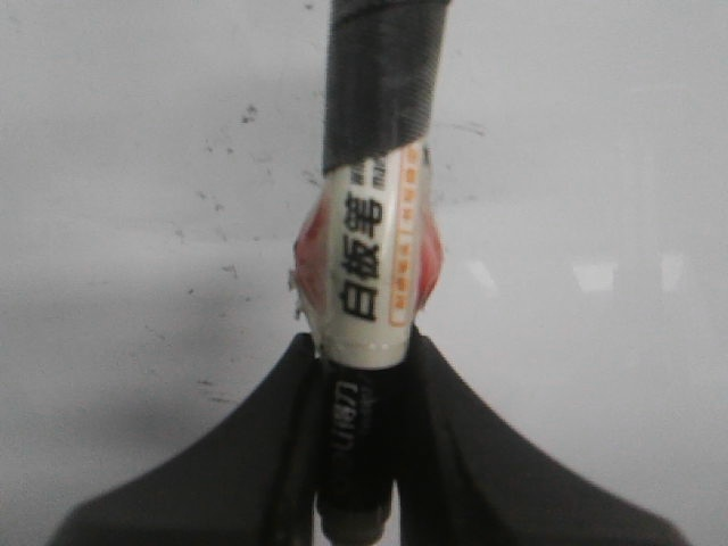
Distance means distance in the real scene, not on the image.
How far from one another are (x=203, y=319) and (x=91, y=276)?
47 millimetres

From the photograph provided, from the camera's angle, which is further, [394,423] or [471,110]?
[471,110]

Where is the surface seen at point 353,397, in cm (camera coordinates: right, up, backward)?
(-0.2, -2.7, -10.2)

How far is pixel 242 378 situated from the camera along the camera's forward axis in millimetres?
261

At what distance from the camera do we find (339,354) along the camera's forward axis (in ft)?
0.33

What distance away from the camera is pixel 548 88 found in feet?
0.60

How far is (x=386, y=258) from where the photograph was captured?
96 millimetres

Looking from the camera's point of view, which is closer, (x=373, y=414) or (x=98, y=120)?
(x=373, y=414)

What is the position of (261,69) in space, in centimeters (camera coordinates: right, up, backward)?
(-3.3, 5.7, -18.0)

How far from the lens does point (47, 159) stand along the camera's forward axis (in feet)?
0.65

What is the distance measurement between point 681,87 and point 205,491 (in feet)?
0.61

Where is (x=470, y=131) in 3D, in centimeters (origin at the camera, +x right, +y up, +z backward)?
(3.6, 4.0, -19.1)

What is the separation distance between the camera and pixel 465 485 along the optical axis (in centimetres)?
6.9

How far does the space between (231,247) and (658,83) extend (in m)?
0.16

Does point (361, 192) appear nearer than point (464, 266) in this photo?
Yes

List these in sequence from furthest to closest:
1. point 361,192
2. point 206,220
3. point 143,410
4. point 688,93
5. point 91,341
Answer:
point 143,410 > point 91,341 > point 206,220 > point 688,93 > point 361,192

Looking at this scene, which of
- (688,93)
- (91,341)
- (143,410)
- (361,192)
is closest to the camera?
(361,192)

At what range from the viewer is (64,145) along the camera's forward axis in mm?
196

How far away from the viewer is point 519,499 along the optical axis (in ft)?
0.21

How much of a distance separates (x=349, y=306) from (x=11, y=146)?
0.16 meters

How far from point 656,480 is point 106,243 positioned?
294mm

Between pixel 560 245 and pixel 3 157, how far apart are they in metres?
0.21

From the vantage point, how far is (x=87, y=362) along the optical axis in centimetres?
25.7
